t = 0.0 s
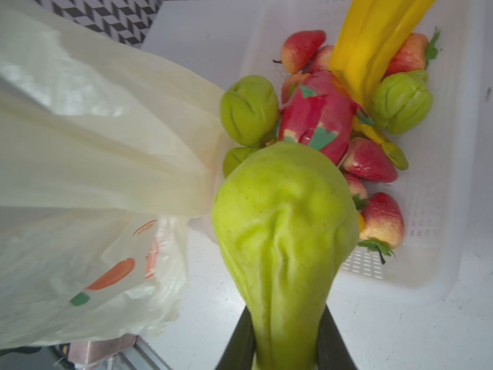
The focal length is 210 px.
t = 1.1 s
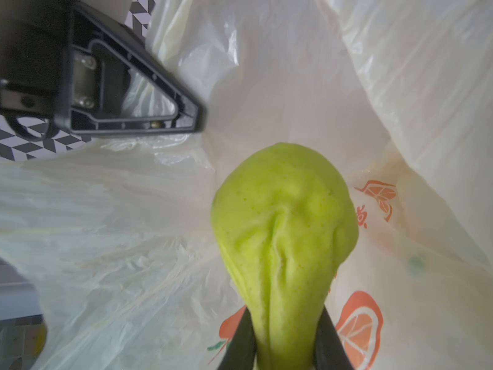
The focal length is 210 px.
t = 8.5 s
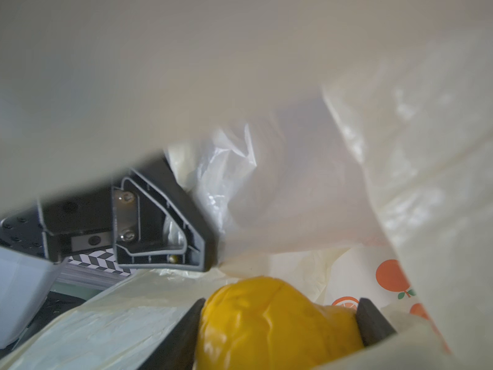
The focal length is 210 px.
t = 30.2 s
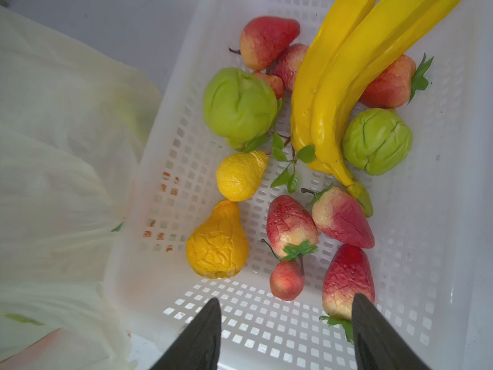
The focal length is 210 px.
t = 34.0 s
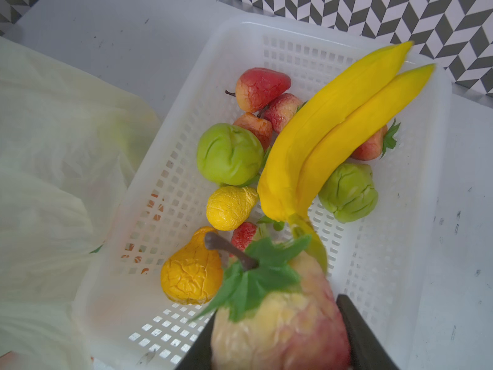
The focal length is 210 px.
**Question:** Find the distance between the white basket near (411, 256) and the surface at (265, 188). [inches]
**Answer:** The actual distance between the white basket near (411, 256) and the surface at (265, 188) is close to 5.2 inches.

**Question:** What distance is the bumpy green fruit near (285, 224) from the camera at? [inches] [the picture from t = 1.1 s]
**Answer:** Relative to the camera, the bumpy green fruit near (285, 224) sits at a depth of 2.7 inches.

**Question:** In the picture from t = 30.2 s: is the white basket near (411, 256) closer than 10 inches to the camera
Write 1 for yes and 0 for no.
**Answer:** 1

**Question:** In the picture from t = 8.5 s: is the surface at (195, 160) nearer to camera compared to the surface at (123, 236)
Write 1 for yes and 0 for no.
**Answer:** 1

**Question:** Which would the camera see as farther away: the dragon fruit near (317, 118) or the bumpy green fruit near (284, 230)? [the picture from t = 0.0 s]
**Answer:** When the dragon fruit near (317, 118) and the bumpy green fruit near (284, 230) are compared by camera distance, the farther is the dragon fruit.

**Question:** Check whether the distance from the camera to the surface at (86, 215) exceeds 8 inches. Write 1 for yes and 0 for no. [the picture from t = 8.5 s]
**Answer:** 0

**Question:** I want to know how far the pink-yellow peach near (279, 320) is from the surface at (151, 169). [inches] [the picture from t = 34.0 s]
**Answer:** The 3D distance between the pink-yellow peach near (279, 320) and the surface at (151, 169) comes to 8.0 inches.

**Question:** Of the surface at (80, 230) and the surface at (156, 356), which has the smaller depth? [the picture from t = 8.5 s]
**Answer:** For the surface at (80, 230) versus the surface at (156, 356), closer to the camera is the surface at (156, 356).

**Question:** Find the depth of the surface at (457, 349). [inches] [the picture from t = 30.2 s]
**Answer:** The scene depth at the surface at (457, 349) is 4.3 inches.

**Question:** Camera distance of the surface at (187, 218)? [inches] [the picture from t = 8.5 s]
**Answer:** The distance from the camera to the surface at (187, 218) is 3.7 inches.

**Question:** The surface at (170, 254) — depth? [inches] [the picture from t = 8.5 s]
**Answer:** Looking through the camera, the surface at (170, 254) is about 4.0 inches away.

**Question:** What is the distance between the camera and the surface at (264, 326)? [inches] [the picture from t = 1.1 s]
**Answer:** Relative to the camera, the surface at (264, 326) sits at a depth of 2.7 inches.

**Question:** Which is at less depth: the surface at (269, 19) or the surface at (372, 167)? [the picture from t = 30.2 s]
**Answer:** Of the surface at (269, 19) and the surface at (372, 167), the shallower in depth is the surface at (372, 167).

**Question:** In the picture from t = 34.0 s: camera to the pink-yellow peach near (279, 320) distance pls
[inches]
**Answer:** The range from the camera to the pink-yellow peach near (279, 320) is 2.4 inches.

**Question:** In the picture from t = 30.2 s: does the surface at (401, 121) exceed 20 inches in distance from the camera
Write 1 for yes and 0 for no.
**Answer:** 0

